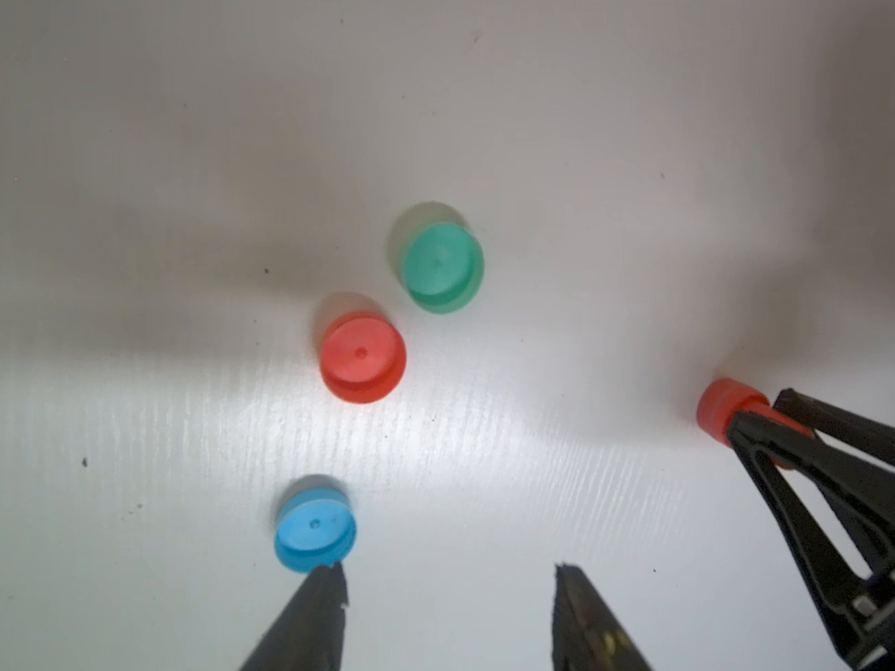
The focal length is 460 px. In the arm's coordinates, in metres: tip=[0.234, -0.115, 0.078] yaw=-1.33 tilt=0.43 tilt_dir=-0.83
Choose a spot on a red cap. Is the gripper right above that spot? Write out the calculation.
Red cap: at (361, 357)
Going straight down, the gripper lands at: (372, 435)
Gap right in the image: about -0.003 m
Gap up in the image: about 0.027 m
Image right, in the arm's axes = (cos(yaw), sin(yaw)) = (cos(-1.33), sin(-1.33)) = (0.238, -0.971)
Image up, in the arm's axes = (-sin(yaw), cos(yaw)) = (0.971, 0.238)
Move = gap right * image right + gap up * image up = -0.003 * (0.238, -0.971) + 0.027 * (0.971, 0.238) = (0.026, 0.009) m
Goal = tip + move = (0.234, -0.115) + (0.026, 0.009) = (0.260, -0.106) m
Distance to move = sqrt(0.026^2 + 0.009^2) = 0.028 m
Lined up (within 0.02 m)? 0.028 >= 0.02, so no
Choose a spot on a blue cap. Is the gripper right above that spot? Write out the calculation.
Blue cap: at (316, 533)
Going straight down, the gripper lands at: (372, 435)
Gap right in the image: about -0.020 m
Gap up in the image: about -0.029 m
Image right, in the arm's axes = (cos(yaw), sin(yaw)) = (cos(-1.33), sin(-1.33)) = (0.238, -0.971)
Image up, in the arm's axes = (-sin(yaw), cos(yaw)) = (0.971, 0.238)
Move = gap right * image right + gap up * image up = -0.020 * (0.238, -0.971) + (-0.029) * (0.971, 0.238) = (-0.033, 0.013) m
Goal = tip + move = (0.234, -0.115) + (-0.033, 0.013) = (0.201, -0.102) m
Distance to move = sqrt((-0.033)^2 + 0.013^2) = 0.035 m
Lined up (within 0.02 m)? 0.035 >= 0.02, so no
